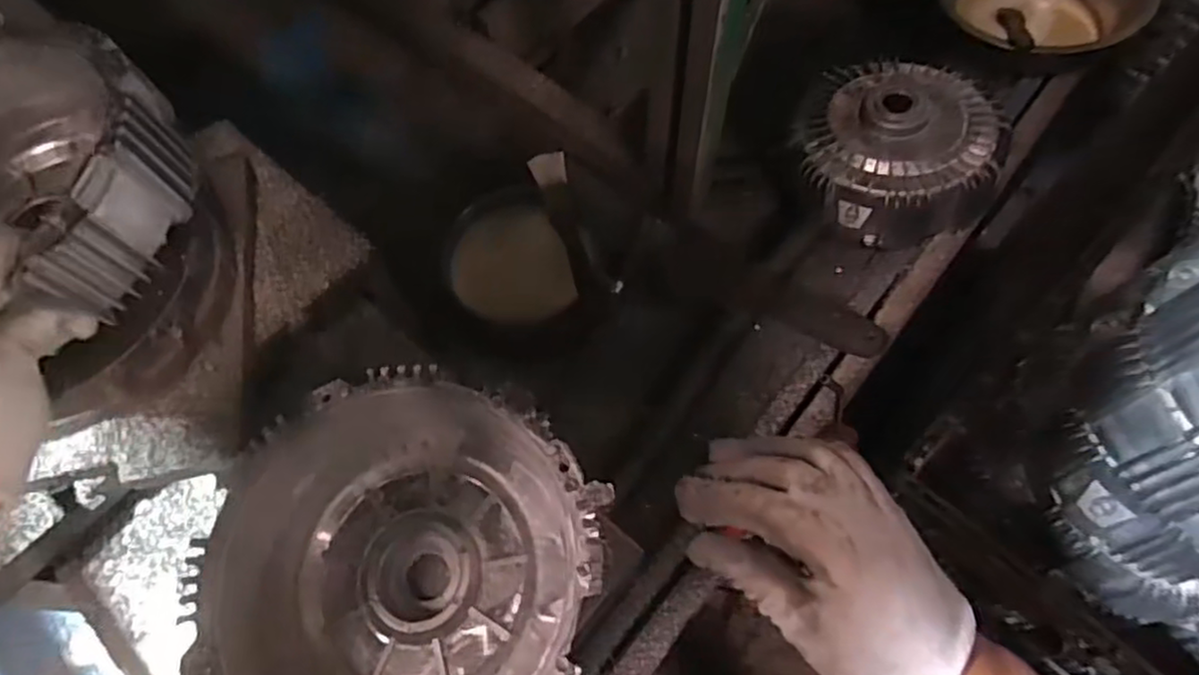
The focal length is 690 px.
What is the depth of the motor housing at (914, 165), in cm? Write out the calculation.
Endpoints: (791, 140), (1010, 140)
True size ≈ 20.7 cm
Apparent size = 1010 - 791 = 219 px
Depth = focal length × true size / apparent size = 690 × 20.7 / 219 = 65.2 cm
